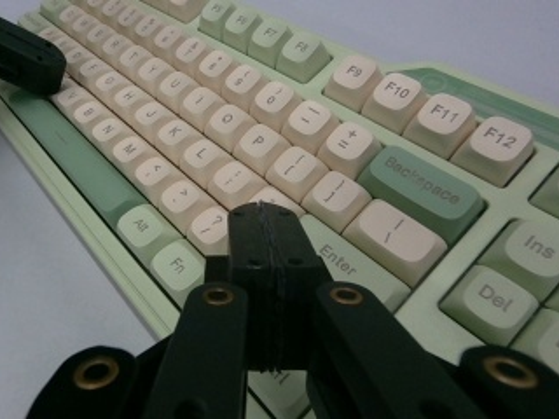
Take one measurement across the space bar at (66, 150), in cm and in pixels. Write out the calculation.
Actual span ≈ 1.6 cm
Edge pixels: (56, 161), (81, 136)
Span in pixels = sqrt((81 - 56)^2 + (161 - 136)^2) = 35 px
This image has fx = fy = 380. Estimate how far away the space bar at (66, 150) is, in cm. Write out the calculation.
Depth = focal length * actual span / span in pixels = 380 * 1.6 / 35 = 17.4 cm
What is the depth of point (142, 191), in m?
0.156
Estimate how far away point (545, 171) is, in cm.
12.2
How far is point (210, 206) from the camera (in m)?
0.142
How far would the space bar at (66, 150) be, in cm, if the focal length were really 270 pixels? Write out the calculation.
Depth = focal length * actual span / span in pixels = 270 * 1.6 / 35 = 12.3 cm
